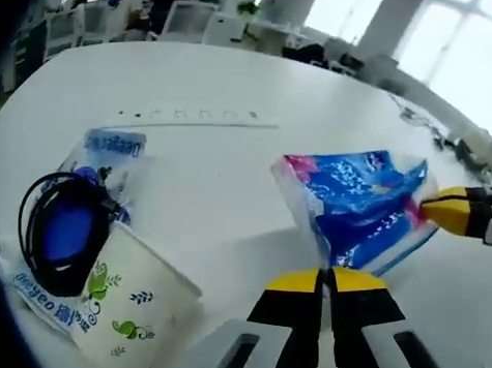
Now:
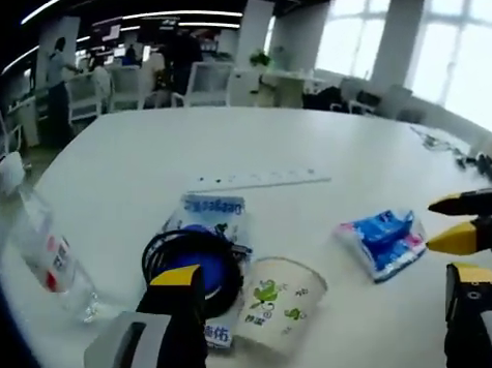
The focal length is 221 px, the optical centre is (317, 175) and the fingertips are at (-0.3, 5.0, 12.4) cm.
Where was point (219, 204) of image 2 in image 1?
[116, 141]
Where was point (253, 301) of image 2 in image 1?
[86, 290]
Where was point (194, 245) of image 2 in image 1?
[69, 194]
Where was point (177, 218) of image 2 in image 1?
[74, 158]
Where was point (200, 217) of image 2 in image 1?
[96, 158]
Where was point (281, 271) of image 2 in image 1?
[120, 252]
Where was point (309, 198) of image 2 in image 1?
[238, 146]
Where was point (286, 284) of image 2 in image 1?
[120, 278]
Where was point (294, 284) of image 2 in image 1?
[132, 281]
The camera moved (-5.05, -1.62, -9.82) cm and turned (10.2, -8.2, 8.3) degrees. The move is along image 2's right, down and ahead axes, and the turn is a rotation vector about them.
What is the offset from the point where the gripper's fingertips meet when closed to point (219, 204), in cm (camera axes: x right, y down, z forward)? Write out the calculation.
In image 1: (116, 141)
Lens distortion: too large to triangulate
Depth ~ 28.8 cm
Right of the camera ~ -14.0 cm
Down from the camera ~ 4.0 cm
Offset = (right, down, depth) - fingertips = (-14.0, 4.0, 28.8) - (-0.3, 5.0, 12.4) = (-13.7, -1.0, 16.4) cm
Is that point where the fingertips would close? no
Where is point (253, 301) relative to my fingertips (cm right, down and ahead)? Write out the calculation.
In image 1: (86, 290)
Lens distortion: too large to triangulate
Depth ~ 15.1 cm
Right of the camera ~ -5.2 cm
Down from the camera ~ 10.1 cm
Offset = (right, down, depth) - fingertips = (-5.2, 10.1, 15.1) - (-0.3, 5.0, 12.4) = (-4.9, 5.1, 2.7) cm
Is that point where the fingertips would close? no
